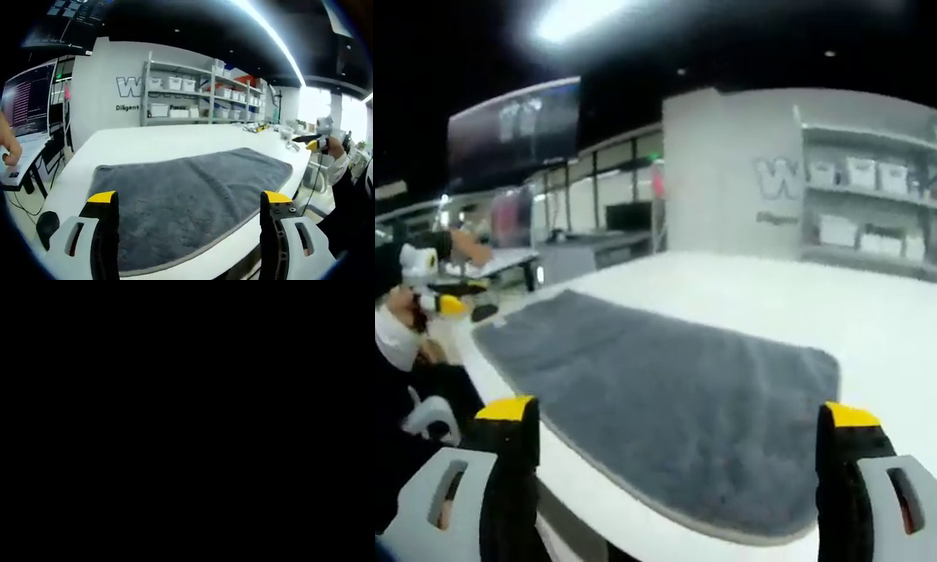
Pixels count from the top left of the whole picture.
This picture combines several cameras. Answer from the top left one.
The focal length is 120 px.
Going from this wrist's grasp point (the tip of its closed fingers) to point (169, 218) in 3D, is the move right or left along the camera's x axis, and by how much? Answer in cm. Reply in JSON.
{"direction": "left", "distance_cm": 3.4}

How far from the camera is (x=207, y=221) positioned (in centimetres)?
19.6

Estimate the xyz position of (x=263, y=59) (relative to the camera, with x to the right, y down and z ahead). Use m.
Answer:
(2.313, -2.475, 2.738)

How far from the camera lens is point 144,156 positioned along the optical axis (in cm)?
47.3

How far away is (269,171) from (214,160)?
222 mm

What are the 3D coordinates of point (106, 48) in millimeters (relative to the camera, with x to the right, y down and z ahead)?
(-1852, -2039, 1740)

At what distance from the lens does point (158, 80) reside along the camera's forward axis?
7.254 feet

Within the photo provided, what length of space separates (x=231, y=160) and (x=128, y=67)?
9.378ft

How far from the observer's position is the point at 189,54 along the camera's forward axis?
2.813 m

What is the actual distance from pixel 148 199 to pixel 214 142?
1.837 feet

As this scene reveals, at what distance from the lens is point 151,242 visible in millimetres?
139

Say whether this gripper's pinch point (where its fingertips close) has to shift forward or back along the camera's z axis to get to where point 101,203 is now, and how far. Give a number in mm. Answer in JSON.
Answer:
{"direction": "back", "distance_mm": 54}

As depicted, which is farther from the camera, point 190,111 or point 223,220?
point 190,111

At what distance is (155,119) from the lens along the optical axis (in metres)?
2.347

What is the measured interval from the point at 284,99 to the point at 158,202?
614.9 cm

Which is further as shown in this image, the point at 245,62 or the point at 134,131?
the point at 245,62

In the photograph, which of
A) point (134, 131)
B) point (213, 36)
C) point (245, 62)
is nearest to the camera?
point (134, 131)

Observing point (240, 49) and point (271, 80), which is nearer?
point (240, 49)

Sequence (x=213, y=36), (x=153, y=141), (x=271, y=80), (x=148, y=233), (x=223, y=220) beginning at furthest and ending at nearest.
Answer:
1. (x=271, y=80)
2. (x=213, y=36)
3. (x=153, y=141)
4. (x=223, y=220)
5. (x=148, y=233)

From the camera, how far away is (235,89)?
3.779m

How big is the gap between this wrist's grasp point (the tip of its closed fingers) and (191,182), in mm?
210

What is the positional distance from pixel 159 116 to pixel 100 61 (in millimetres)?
1954

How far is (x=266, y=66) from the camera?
3130 mm

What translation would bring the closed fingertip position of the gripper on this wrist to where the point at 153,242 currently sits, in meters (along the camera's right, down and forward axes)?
(-0.053, 0.114, 0.016)

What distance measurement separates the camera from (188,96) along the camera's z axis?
3.147 meters

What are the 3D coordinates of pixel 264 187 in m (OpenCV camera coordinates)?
(0.218, 0.139, 0.290)

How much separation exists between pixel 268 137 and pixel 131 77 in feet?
9.134
